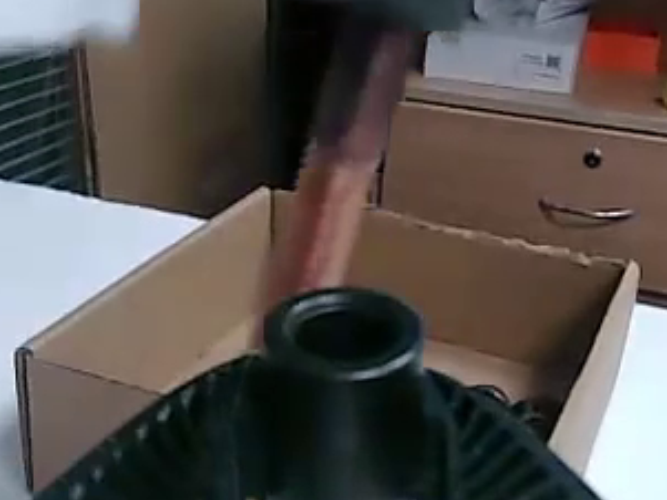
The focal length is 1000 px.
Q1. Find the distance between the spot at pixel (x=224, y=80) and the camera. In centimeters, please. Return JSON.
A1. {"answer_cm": 193.2}

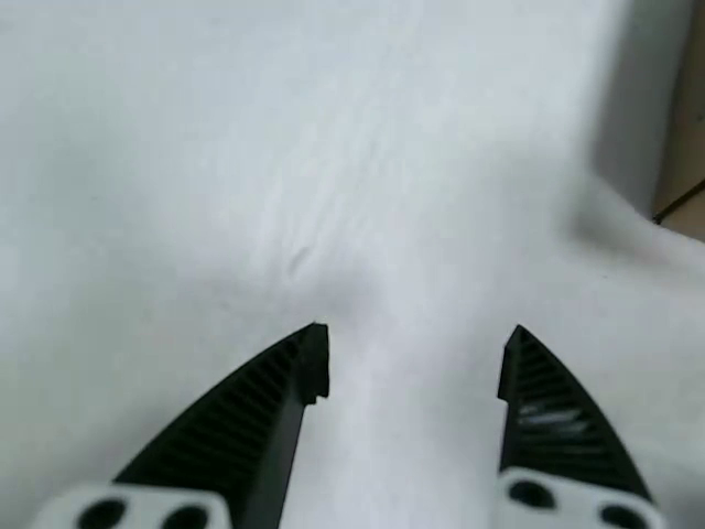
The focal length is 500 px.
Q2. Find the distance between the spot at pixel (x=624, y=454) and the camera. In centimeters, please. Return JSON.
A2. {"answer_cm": 8.3}

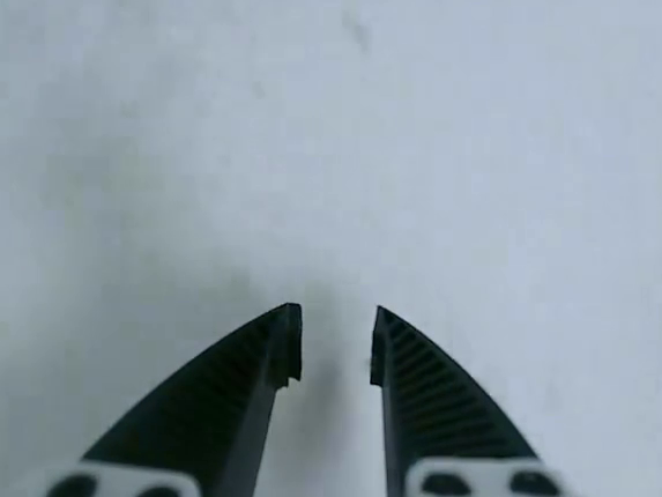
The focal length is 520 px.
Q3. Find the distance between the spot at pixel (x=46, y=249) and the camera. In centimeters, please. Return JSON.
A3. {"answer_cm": 18.0}

